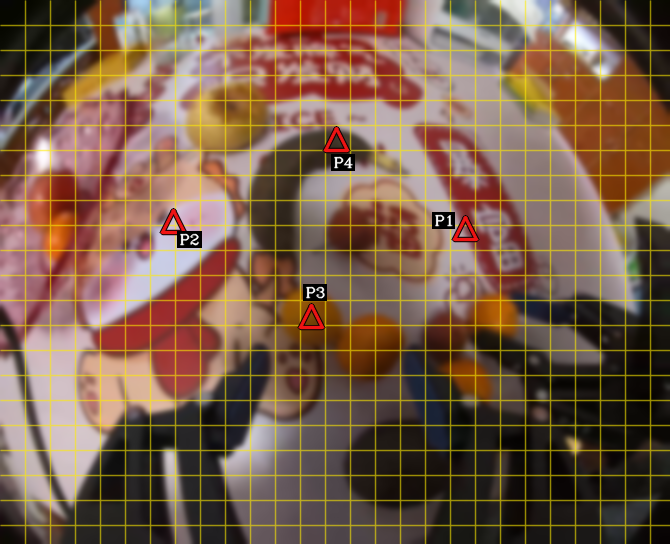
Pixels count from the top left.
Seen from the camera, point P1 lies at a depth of 0.21 m.
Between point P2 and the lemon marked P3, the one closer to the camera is the lemon marked P3.
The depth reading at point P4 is 0.18 m.
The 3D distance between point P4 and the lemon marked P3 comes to 0.14 m.
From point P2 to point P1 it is 0.25 m.
